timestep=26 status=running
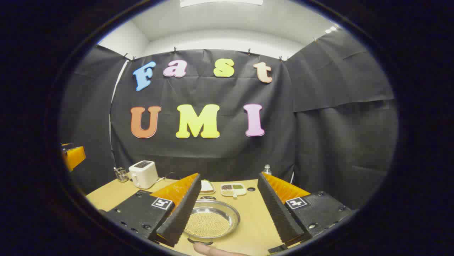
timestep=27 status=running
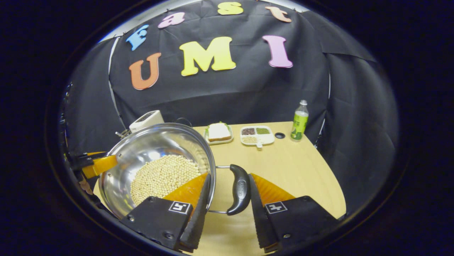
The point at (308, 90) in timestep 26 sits 75 cm from the camera.
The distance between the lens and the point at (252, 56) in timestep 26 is 102 cm.
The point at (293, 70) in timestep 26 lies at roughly 90 cm from the camera.
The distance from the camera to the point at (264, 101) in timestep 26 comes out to 95 cm.
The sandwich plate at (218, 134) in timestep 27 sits 55 cm from the camera.
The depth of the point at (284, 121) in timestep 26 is 94 cm.
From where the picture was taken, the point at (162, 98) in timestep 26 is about 88 cm away.
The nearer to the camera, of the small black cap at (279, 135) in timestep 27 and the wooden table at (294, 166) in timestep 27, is the wooden table.
